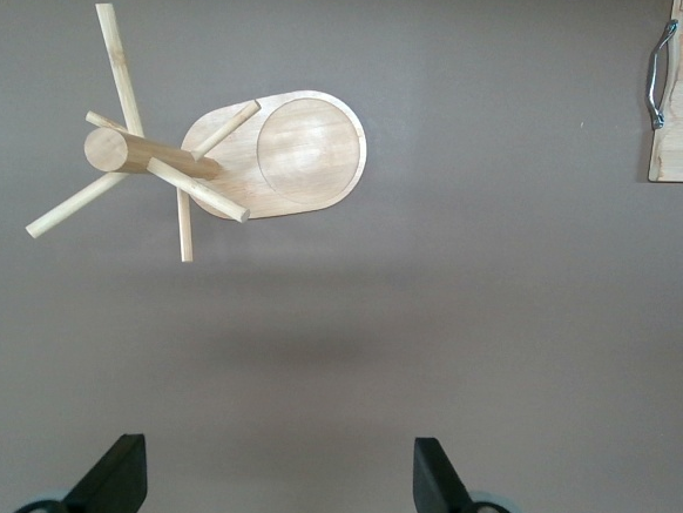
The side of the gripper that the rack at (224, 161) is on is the left.
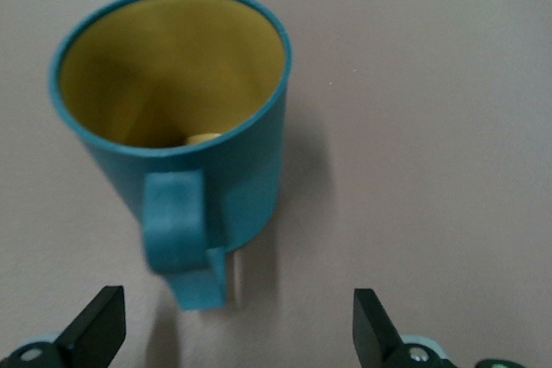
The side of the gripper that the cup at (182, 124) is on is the left.
